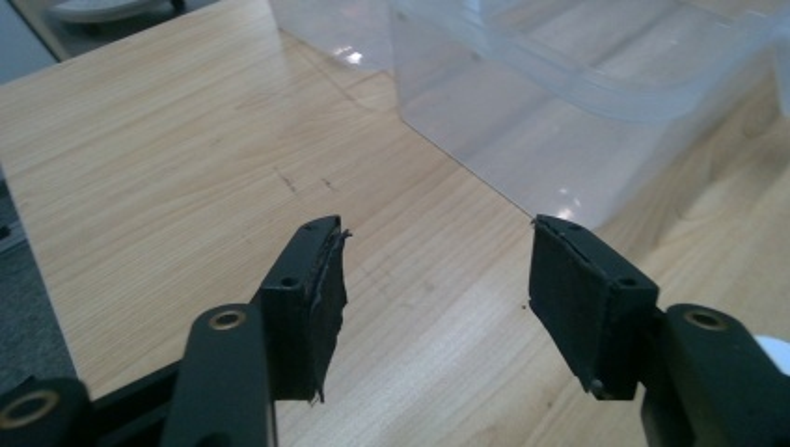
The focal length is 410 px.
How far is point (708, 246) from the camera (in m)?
0.23
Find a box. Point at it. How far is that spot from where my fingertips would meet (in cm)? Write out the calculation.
Where the fingertips would meet: at (429, 250), depth ≈ 11.4 cm
Box: at (563, 90), depth ≈ 17.1 cm
Forward = object depth - fingertip depth = 17.1 - 11.4 = 5.7 cm
Right of the fingertips ≈ 6.2 cm
Down from the fingertips ≈ -6.4 cm
Distance = sqrt(forward^2 + right^2 + down^2) = sqrt(5.7^2 + 6.2^2 + (-6.4)^2) = 10.6 cm
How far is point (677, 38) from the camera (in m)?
0.35
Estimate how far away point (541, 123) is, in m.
0.20
